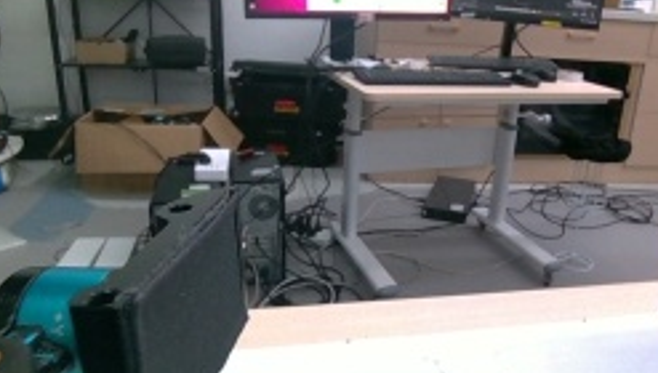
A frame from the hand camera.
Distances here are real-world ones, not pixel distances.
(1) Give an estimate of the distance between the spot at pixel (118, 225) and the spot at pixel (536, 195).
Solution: 1.78m
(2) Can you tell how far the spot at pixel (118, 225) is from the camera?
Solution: 2.22m
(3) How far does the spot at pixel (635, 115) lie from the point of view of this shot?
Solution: 2.69m
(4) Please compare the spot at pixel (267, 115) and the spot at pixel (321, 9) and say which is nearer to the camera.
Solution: the spot at pixel (321, 9)
